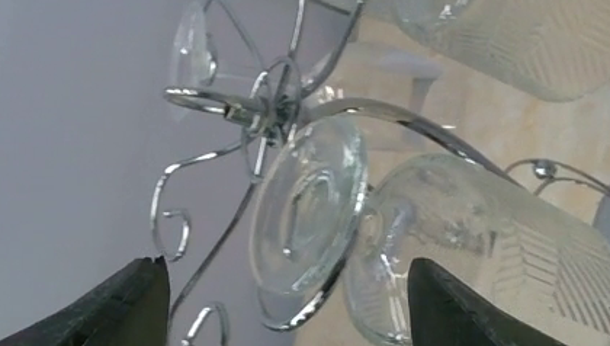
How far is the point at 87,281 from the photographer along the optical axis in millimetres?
813

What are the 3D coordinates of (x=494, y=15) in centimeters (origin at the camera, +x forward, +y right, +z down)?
(21.2, 6.4, -5.3)

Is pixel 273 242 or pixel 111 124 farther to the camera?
pixel 111 124

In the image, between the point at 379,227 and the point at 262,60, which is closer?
the point at 379,227

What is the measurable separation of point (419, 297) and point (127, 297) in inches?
2.42

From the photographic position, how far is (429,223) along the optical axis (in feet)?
0.627

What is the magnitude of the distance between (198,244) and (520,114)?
1.587 ft

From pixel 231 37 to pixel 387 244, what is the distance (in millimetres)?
758

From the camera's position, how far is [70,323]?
0.099m

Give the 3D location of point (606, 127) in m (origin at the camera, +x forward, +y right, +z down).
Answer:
(0.509, 0.244, -0.037)

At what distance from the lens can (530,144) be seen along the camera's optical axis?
0.577 meters

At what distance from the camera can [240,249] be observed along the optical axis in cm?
91.3

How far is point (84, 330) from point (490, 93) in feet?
1.972

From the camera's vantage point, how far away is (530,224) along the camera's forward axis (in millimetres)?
202

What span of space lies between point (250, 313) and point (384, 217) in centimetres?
76.4

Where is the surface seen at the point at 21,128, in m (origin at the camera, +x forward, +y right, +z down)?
(0.781, -0.355, -0.055)

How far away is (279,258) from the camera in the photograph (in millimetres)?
192

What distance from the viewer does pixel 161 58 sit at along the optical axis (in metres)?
0.859

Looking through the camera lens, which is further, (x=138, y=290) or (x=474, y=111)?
(x=474, y=111)

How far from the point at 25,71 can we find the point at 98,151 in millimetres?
132

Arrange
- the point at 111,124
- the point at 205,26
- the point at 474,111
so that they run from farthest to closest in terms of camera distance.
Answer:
the point at 111,124, the point at 474,111, the point at 205,26

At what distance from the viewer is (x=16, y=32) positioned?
77.6 centimetres

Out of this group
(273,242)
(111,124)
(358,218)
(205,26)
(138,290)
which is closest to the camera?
(138,290)
